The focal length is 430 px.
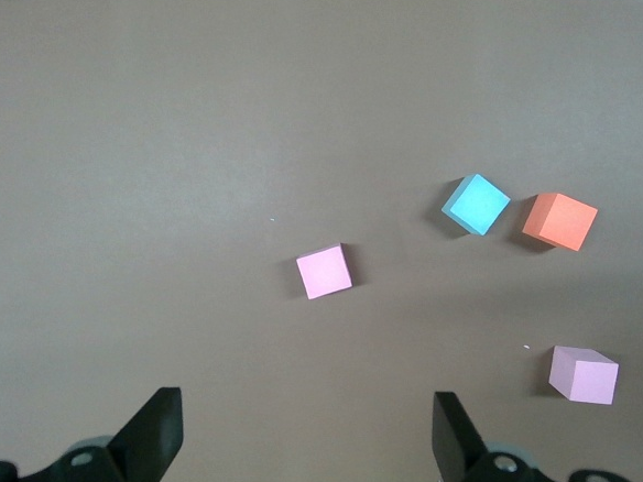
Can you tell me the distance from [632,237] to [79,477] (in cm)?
74.1

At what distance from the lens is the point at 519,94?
2.017 ft

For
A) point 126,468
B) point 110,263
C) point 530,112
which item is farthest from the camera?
point 110,263

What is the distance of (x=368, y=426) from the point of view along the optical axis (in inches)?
26.15

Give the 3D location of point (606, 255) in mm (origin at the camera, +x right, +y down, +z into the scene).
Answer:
(429, 22, 625)

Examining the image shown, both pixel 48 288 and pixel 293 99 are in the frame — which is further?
pixel 48 288

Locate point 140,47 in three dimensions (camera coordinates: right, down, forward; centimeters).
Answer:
(-26.7, -28.5, 64.1)

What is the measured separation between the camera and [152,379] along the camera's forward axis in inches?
26.71

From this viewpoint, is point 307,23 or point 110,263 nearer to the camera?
point 307,23

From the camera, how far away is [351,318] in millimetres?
653

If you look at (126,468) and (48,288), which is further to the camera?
(48,288)

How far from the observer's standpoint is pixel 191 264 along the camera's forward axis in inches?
26.05

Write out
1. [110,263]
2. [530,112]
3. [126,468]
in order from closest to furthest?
[126,468]
[530,112]
[110,263]

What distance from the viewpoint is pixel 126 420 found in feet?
2.251

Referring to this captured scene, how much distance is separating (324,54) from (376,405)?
53.8cm

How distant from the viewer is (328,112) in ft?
2.075

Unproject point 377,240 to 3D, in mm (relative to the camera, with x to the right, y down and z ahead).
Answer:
(84, -1, 643)

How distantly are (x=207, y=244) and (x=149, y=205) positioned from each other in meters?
0.107

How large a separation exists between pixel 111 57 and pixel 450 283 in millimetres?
608

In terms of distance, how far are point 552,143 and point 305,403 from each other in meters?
0.544

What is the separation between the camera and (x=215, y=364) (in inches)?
26.43

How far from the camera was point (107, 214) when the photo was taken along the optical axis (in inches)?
26.09

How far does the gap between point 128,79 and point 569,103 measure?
2.136 feet
